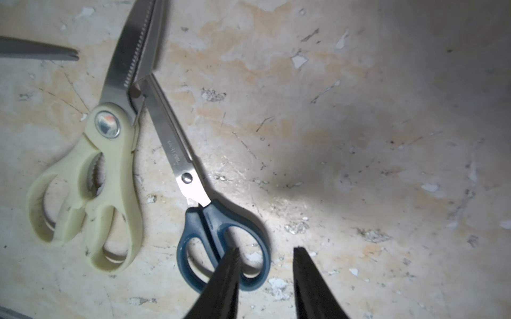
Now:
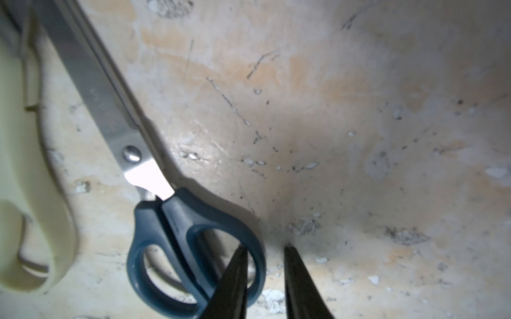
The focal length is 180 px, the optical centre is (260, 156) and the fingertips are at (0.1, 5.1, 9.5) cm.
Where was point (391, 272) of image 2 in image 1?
[366, 265]
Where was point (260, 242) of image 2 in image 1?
[266, 239]
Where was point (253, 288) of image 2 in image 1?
[261, 274]
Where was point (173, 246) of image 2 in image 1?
[208, 238]
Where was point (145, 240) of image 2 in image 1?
[190, 234]
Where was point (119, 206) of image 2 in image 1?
[173, 212]
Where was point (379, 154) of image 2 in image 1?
[343, 175]
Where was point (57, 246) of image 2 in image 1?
[134, 237]
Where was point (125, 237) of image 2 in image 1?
[174, 234]
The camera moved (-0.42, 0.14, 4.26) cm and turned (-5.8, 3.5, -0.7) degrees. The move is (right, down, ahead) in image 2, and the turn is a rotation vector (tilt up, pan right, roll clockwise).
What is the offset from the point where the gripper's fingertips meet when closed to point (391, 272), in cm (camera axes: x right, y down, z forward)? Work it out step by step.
Match in image 1: (366, 265)
Lens distortion: small
Without the rotation = (366, 265) rotated by (5.8, -3.5, 0.7) degrees = (346, 240)
Disparity in x = 346 − 391 = -45 px
Pixels from centre = 346 − 260 = 86 px
Depth = (focal length × move right − pixels from centre × move ahead) / disparity = (180 × (-0.42) − 86 × 4.26) / (-45) = (-75.6 − 366.36) / (-45) = -441.96 / (-45) = 9.8 cm
Right of the camera ≈ 7.1 cm
Down from the camera ≈ 6.0 cm
From the fingertips = (right, down, depth) − fingertips = (7.1, 6.0, 9.8) − (0.1, 5.1, 9.5) = (7.0, 0.9, 0.3) cm
Between the fingers? no
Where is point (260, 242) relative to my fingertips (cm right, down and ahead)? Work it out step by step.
Match in image 1: (266, 239)
Lens distortion: small, but non-square pixels can throw off triangulation
Depth by eye ≈ 9.0 cm
Right of the camera ≈ 0.0 cm
Down from the camera ≈ 4.1 cm
From the fingertips = (right, down, depth) − fingertips = (0.0, 4.1, 9.0) − (0.1, 5.1, 9.5) = (-0.1, -1.0, -0.5) cm
Between the fingers? maybe
